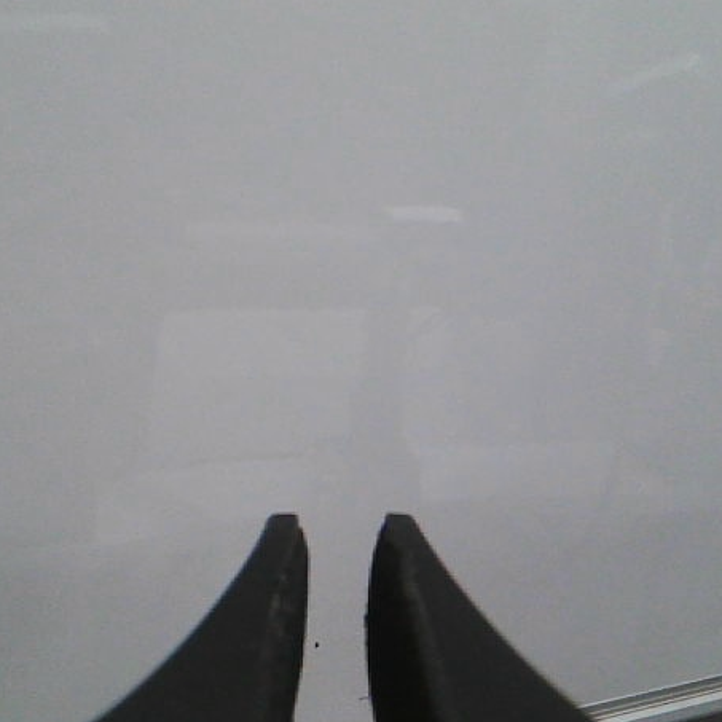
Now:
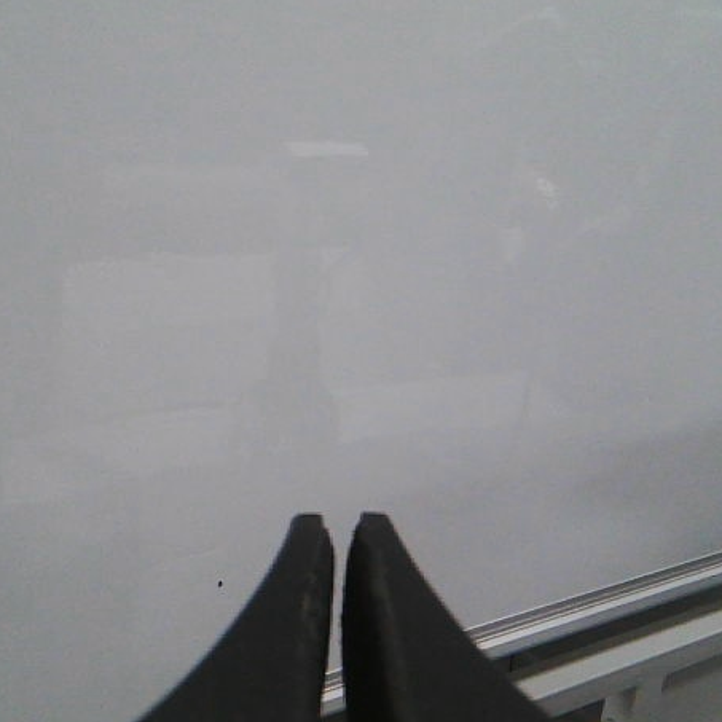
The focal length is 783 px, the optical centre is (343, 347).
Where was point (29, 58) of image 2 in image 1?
[151, 125]
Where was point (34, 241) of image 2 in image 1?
[142, 294]
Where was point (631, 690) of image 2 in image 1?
out of view
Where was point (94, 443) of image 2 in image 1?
[184, 489]
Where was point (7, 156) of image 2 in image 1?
[124, 215]
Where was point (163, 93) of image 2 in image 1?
[271, 158]
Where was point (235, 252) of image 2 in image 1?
[328, 310]
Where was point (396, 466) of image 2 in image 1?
[476, 528]
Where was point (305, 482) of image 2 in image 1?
hidden
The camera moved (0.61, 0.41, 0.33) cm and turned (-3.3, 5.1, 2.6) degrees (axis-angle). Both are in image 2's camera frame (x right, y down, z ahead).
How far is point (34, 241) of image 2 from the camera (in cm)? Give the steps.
Same point in image 1: (142, 294)
Lens distortion: small
Without the rotation = (142, 294) rotated by (3.3, -5.1, -2.6) degrees = (61, 257)
Parallax in x = 61 - 34 = 27 px
Pixels from centre = 61 - 343 = -282 px
Depth = (focal length * move right - pixels from centre * move ahead) / parallax = (783 * 0.61 - (-282) * 0.33) / 27 = (477.63 - (-93.06)) / 27 = 570.69 / 27 = 21.1 cm
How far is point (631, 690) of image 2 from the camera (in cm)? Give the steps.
Same point in image 1: out of view, so can't triangulate
Depth ~ 43.2 cm
